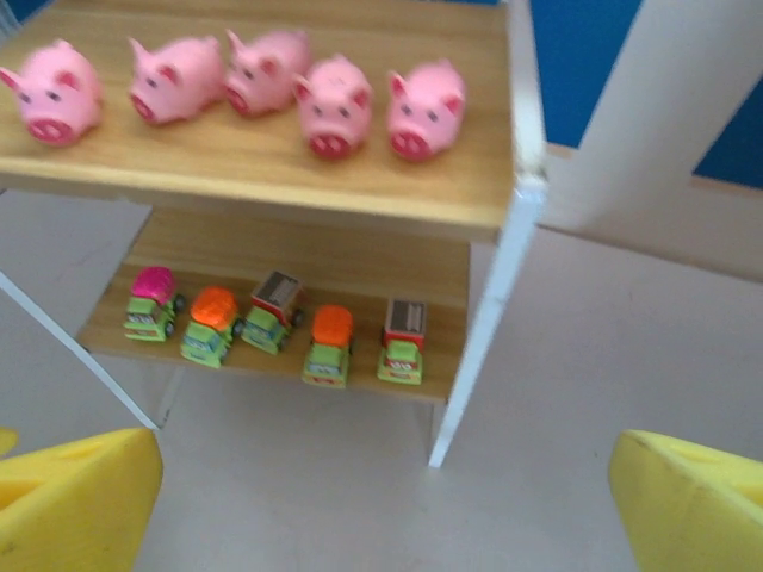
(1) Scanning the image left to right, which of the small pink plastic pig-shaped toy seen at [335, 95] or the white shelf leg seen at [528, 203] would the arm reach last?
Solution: the white shelf leg
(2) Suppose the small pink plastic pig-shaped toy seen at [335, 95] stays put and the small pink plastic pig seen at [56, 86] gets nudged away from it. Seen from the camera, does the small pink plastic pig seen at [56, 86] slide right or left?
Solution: left
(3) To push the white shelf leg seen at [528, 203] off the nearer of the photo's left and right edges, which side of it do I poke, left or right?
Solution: left
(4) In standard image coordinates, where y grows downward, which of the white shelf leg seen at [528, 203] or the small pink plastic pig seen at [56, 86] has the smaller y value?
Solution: the small pink plastic pig
